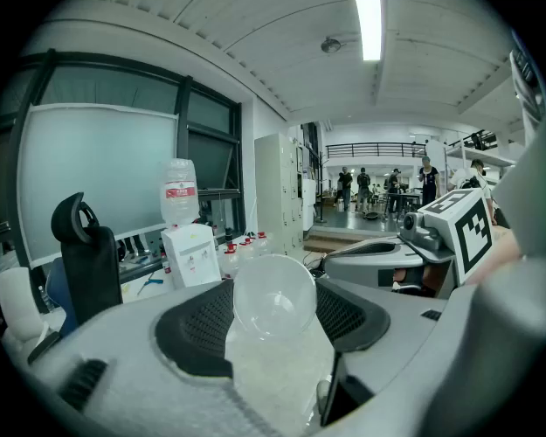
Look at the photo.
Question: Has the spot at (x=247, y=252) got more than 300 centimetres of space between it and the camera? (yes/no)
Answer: No.

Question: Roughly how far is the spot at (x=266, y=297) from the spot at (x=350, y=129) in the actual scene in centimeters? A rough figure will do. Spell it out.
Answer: Eight hundred ninety-one centimetres.

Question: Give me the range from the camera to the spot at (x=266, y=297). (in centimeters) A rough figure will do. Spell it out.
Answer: Ten centimetres.

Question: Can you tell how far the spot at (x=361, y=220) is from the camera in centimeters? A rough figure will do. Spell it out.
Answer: Three hundred six centimetres.

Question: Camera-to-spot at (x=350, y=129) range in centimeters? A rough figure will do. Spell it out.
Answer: Five hundred ninety-three centimetres.

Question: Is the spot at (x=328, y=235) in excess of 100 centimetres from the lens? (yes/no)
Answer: Yes.

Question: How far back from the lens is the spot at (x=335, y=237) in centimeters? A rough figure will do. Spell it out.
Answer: Two hundred thirty-four centimetres.

